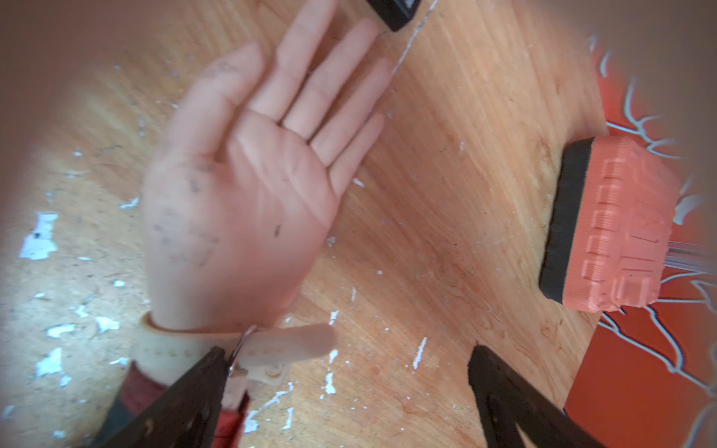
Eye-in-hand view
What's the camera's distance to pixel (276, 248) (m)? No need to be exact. Approx. 0.12 m
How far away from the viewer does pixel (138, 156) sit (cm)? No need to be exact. Approx. 12 cm
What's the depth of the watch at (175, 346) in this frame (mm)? Approx. 99 mm
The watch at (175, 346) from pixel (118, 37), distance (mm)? Approx. 128 mm
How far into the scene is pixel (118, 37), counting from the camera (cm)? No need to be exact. Approx. 11 cm
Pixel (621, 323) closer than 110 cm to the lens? Yep
